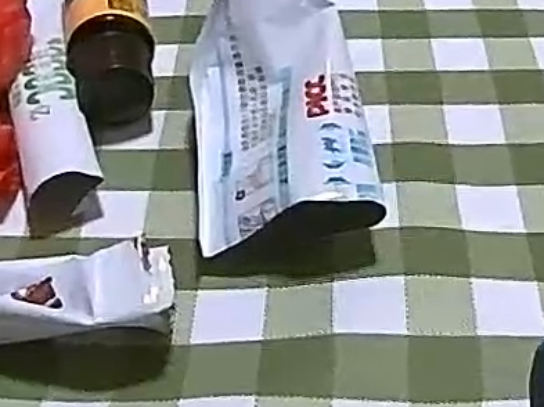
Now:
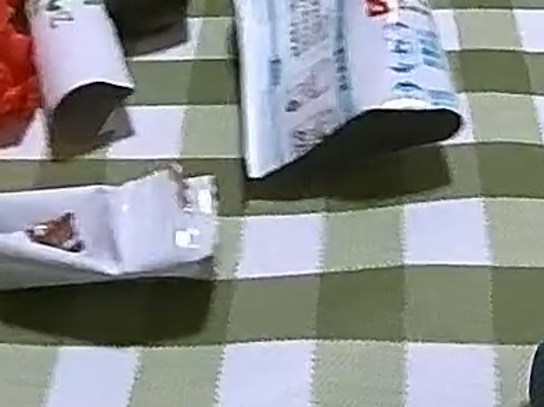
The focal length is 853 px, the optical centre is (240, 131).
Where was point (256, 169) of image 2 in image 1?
[208, 249]
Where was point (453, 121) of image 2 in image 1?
[377, 210]
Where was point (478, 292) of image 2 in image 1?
[397, 358]
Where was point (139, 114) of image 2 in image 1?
[107, 198]
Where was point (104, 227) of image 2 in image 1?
[79, 287]
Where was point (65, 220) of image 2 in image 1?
[45, 283]
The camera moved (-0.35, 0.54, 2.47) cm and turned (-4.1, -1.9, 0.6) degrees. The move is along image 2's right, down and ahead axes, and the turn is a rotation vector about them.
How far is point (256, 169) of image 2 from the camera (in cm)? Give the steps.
In image 1: (208, 249)
Lens distortion: small
With the camera's turn undone = (208, 249) rotated by (4.1, 1.9, -0.6) degrees = (237, 187)
Parallax in x = 237 - 256 = -19 px
Pixels from centre = 237 - 240 = -3 px
Depth = (focal length * move right - pixels from centre * move ahead) / parallax = (853 * (-0.35) - (-3) * 2.47) / (-19) = (-298.55 - (-7.41)) / (-19) = -291.14 / (-19) = 15.3 cm
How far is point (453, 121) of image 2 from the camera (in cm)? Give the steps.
In image 1: (377, 210)
Lens distortion: small
With the camera's turn undone = (377, 210) rotated by (4.1, 1.9, -0.6) degrees = (406, 147)
Parallax in x = 406 - 453 = -47 px
Pixels from centre = 406 - 240 = 166 px
Depth = (focal length * move right - pixels from centre * move ahead) / parallax = (853 * (-0.35) - 166 * 2.47) / (-47) = (-298.55 - 410.02) / (-47) = -708.57 / (-47) = 15.1 cm
